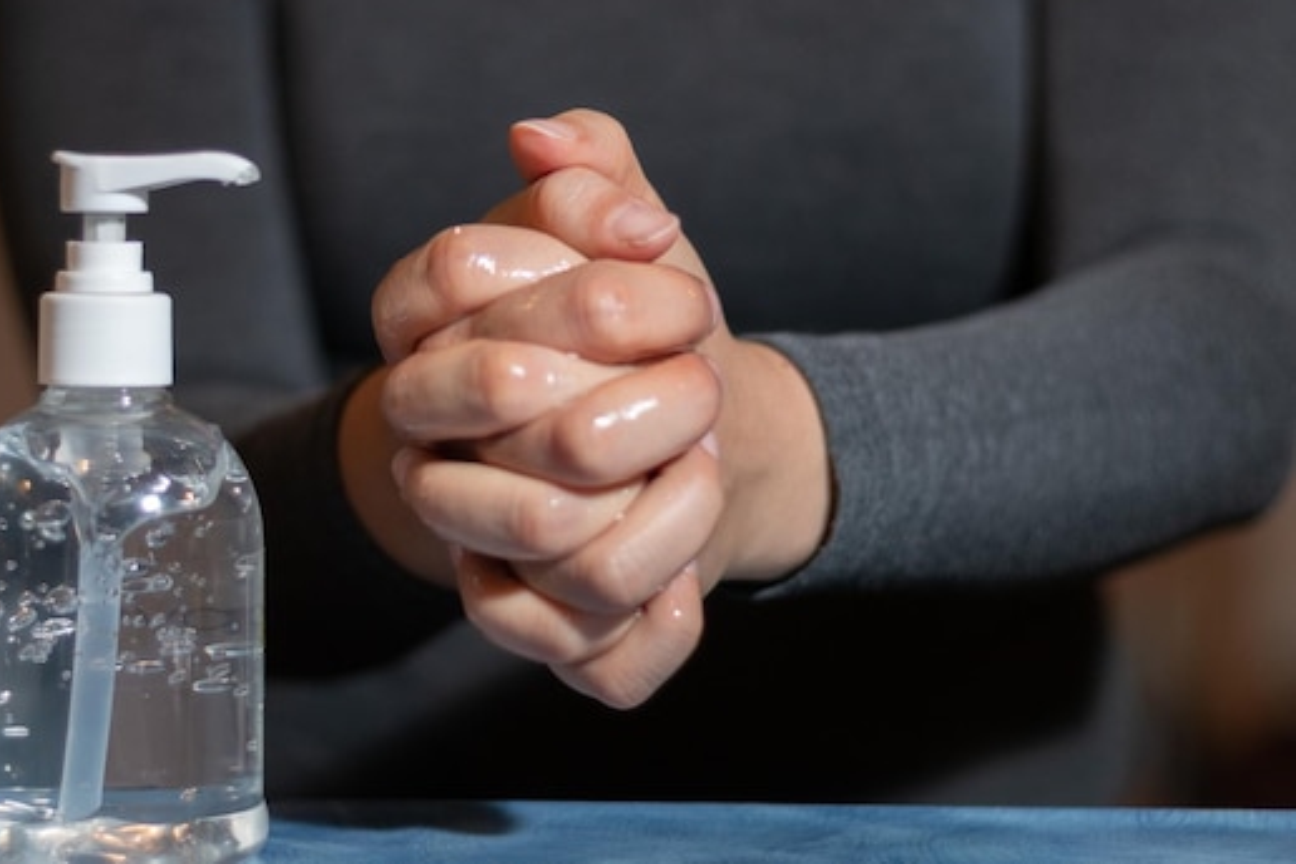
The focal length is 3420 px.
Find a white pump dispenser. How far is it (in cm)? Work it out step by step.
Position in the image: (114, 272)
Edge pixels: (81, 385), (149, 156)
Size in the image = √((149 − 81)² + (385 − 156)²) = 239 px
True size ≈ 5.8 cm
Depth = focal length × true size / size in the image = 3420 × 5.8 / 239 = 83.0 cm
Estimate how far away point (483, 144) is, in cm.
121.9
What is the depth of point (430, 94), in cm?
122.0
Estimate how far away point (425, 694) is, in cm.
119.3
